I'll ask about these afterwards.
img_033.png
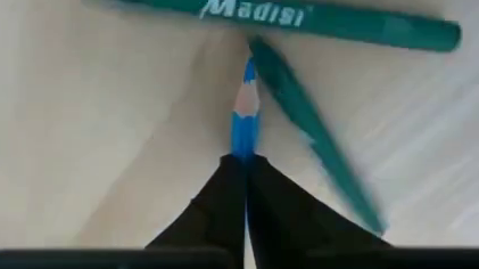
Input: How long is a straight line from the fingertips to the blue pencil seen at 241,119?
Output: 2.0 centimeters
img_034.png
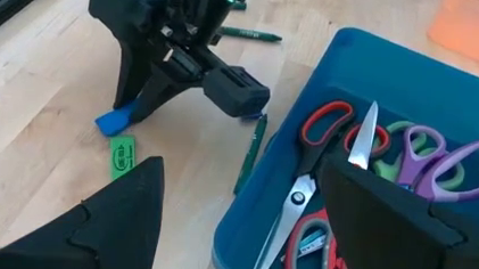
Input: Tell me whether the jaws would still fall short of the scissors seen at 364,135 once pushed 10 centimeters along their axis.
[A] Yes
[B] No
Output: [A]
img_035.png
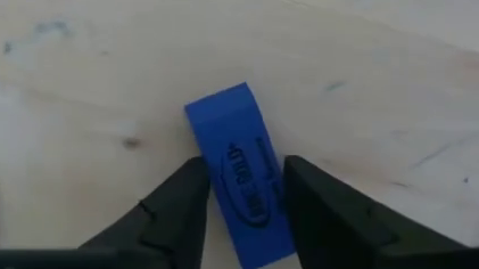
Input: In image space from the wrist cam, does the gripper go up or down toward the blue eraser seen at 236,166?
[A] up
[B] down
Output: [A]
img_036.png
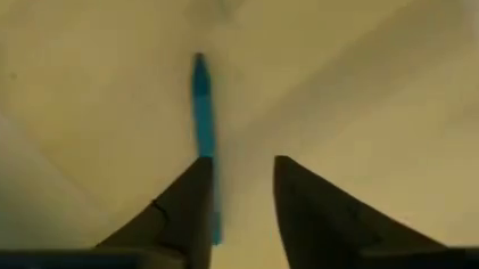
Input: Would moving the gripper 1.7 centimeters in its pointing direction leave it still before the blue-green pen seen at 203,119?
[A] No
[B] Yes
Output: [B]
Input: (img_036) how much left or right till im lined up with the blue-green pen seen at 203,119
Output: left: 1.3 centimeters
